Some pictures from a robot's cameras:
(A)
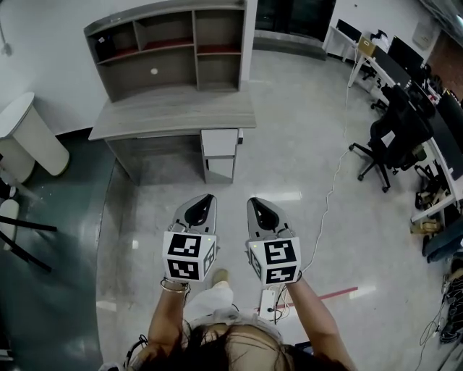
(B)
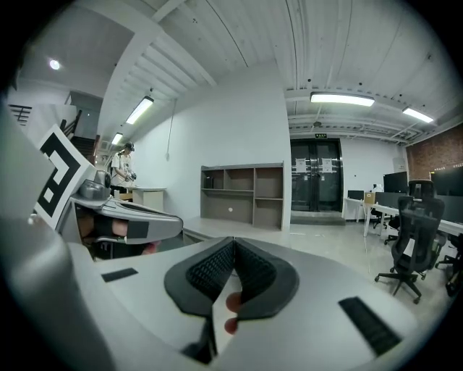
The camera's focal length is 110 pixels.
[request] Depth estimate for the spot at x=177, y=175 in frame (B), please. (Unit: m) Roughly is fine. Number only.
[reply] 1.6
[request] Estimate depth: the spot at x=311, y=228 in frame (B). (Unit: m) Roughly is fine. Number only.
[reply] 2.4
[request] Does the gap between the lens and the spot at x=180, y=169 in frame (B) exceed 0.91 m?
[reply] Yes
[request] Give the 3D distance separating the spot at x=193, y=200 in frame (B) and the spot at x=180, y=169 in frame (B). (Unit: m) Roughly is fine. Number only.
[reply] 0.5
